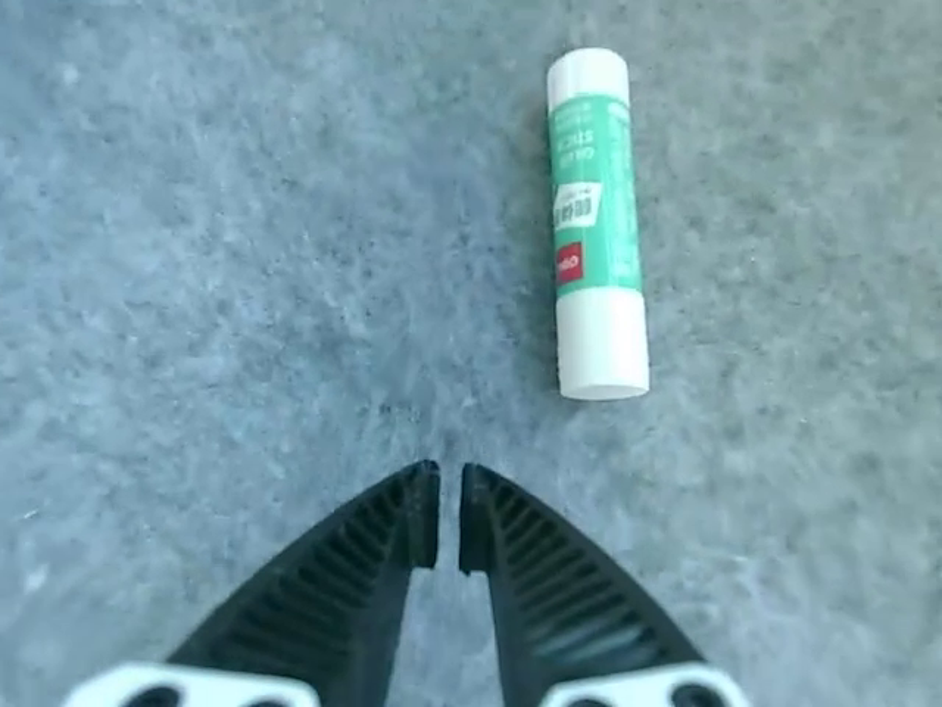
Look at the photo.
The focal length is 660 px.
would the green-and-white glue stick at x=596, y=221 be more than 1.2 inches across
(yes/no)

No

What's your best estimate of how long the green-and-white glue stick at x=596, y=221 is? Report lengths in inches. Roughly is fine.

~3 inches

